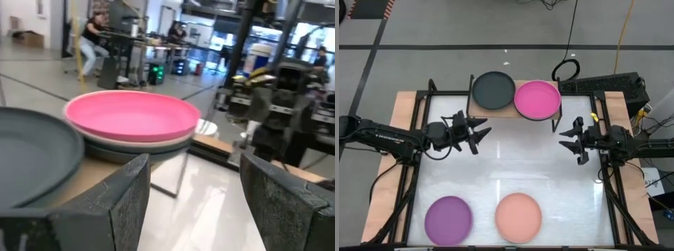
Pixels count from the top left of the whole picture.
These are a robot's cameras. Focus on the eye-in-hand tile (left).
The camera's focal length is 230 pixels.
Depth-wise, along the approach, the magenta plate at (131, 114) lies in front of the fingers by twenty-eight centimetres.
Measured left/right from the fingertips, the magenta plate at (131, 114) sits nine centimetres to the left.
